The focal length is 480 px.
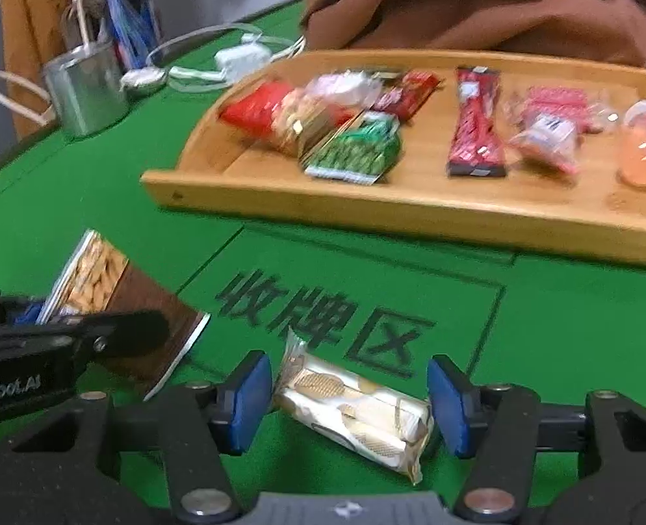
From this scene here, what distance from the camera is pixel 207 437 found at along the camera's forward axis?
7.7cm

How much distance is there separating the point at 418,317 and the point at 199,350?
10.3 centimetres

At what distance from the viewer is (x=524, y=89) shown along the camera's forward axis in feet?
1.145

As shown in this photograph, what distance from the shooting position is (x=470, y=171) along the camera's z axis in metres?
0.272

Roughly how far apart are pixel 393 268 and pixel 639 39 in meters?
0.327

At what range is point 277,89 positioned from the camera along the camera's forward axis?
1.061 feet

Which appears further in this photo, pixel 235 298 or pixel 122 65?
pixel 122 65

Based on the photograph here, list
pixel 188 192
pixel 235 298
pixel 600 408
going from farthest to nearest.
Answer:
1. pixel 188 192
2. pixel 235 298
3. pixel 600 408

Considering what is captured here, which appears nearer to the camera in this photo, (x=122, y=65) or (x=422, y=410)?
(x=422, y=410)

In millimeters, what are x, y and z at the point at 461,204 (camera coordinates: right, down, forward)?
(66, -28, 226)

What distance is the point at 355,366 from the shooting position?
7.89 inches

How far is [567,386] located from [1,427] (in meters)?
0.263

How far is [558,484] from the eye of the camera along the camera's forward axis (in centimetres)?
13.7

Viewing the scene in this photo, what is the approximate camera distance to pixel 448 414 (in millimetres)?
106

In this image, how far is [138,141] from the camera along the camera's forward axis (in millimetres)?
437

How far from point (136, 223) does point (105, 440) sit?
0.876 feet

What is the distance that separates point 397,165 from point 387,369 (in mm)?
148

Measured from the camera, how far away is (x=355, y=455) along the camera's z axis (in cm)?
16.7

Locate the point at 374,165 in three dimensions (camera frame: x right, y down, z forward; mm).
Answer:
(29, -55, 269)

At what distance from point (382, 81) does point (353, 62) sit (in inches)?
2.80

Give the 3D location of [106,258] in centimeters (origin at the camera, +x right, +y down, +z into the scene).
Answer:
(-9.4, -0.1, 19.7)

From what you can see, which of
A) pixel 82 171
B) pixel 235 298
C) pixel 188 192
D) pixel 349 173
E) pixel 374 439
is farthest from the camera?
pixel 82 171

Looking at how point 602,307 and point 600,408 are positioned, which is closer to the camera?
point 600,408
